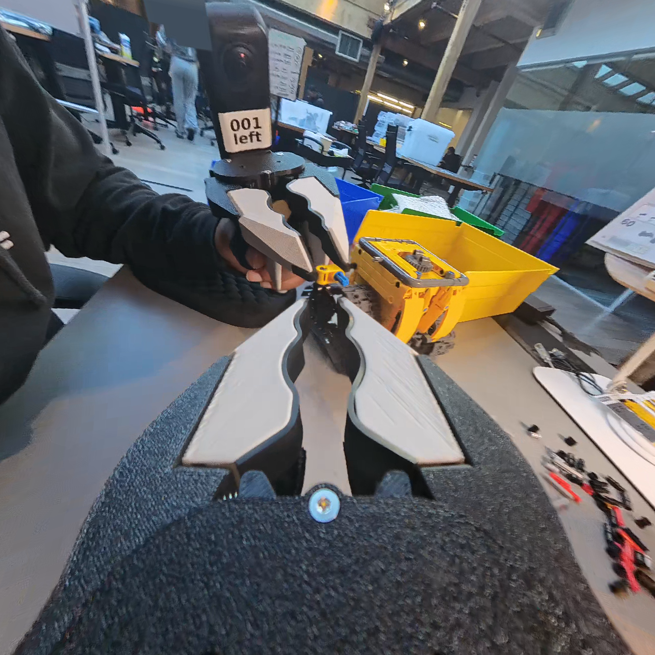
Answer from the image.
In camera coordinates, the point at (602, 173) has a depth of 11.3ft.
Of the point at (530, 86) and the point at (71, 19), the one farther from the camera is the point at (530, 86).
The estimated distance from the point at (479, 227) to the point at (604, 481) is 1.8ft.
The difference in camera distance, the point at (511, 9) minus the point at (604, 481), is 12.7ft.
